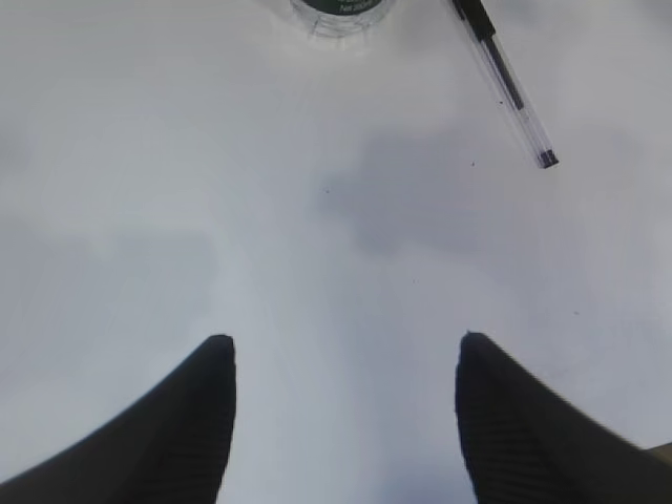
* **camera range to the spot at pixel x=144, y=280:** 28 cm
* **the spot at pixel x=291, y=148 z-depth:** 29 cm
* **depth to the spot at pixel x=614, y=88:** 30 cm
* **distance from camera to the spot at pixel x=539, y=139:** 30 cm
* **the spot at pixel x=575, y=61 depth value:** 30 cm
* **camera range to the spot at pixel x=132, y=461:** 7 cm
